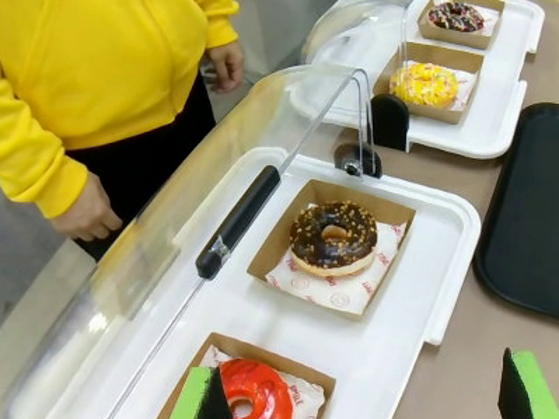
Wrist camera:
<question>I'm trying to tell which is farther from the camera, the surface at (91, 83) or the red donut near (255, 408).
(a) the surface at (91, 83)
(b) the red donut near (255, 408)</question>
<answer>(a)</answer>
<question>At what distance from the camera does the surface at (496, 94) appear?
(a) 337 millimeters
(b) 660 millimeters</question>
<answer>(b)</answer>
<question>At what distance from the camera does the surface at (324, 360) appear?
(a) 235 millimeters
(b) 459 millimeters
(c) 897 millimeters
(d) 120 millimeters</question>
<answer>(b)</answer>
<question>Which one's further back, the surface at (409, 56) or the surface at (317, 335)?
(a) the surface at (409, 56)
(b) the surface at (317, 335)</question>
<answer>(a)</answer>
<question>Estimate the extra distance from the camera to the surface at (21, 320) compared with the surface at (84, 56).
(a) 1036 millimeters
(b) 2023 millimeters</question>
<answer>(a)</answer>
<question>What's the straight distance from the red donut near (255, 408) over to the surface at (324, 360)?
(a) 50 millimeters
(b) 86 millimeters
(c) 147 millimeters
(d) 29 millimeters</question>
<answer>(b)</answer>
